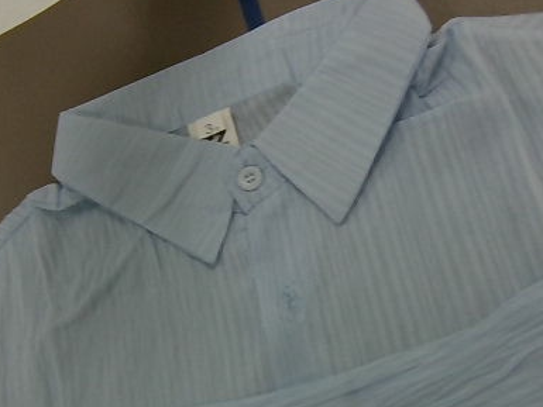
In this picture, how far from the camera is point column 102, row 180? Give it in m. Format: JSON
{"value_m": 0.359}

How far is point column 129, row 365 from me, looking through this camera? Give it in m. Format: JSON
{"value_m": 0.322}

How far back from the lens is point column 10, row 266? Give it in m. Format: JSON
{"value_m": 0.371}

Ranking point column 526, row 261 and point column 253, row 262 by distance from the camera, which comes out farther? Format: JSON
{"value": "point column 253, row 262"}

Let me know the depth of point column 129, row 59. Give it in m. Format: JSON
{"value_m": 0.387}

Estimate the distance between the camera and point column 20, row 358. Give it in m. Format: JSON
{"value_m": 0.347}

